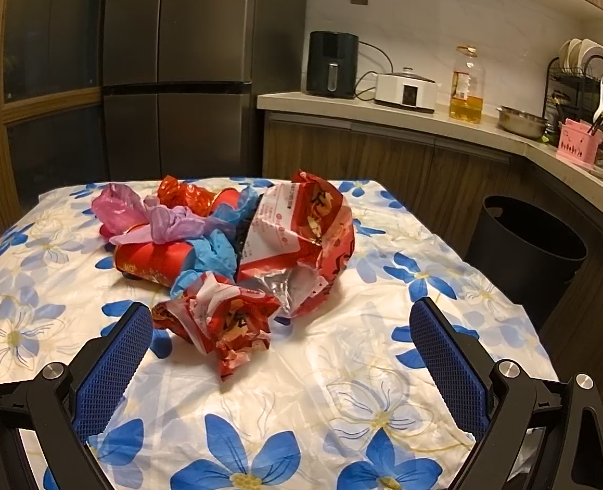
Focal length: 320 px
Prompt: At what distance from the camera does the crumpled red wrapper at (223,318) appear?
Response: around 24.7 cm

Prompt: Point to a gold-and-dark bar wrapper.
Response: not in frame

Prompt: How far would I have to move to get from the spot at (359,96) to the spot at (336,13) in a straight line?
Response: around 48.5 cm

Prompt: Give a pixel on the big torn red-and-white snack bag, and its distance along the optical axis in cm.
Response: (299,239), 30.2 cm

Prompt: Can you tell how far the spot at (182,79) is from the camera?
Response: around 95.7 cm

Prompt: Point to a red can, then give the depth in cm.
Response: (152,263), 31.2 cm

